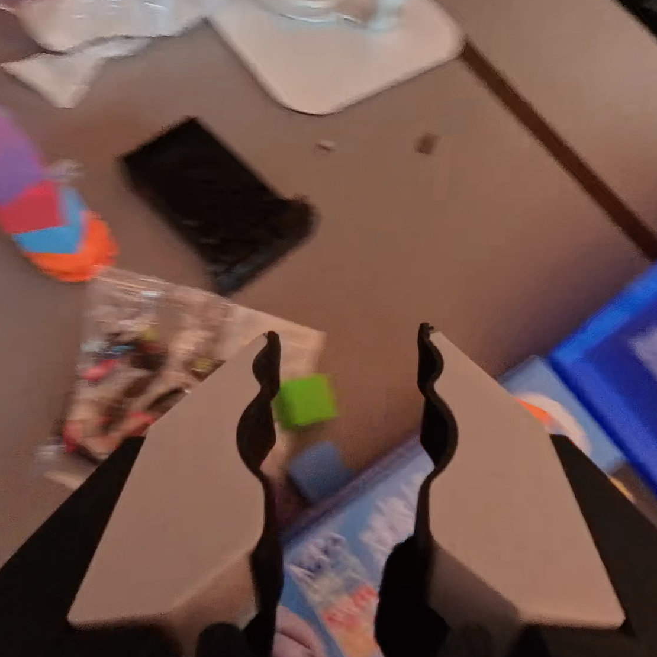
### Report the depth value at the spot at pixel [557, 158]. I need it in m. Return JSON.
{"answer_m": 0.371}

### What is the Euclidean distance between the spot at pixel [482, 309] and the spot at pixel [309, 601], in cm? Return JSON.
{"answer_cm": 20.8}

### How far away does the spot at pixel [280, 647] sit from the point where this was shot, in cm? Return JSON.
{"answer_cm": 17.3}

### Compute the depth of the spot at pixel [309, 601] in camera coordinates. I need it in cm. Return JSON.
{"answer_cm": 18.1}

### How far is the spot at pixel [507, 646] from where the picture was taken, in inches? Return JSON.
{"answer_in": 2.3}

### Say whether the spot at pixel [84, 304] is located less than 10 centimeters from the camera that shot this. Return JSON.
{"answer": false}

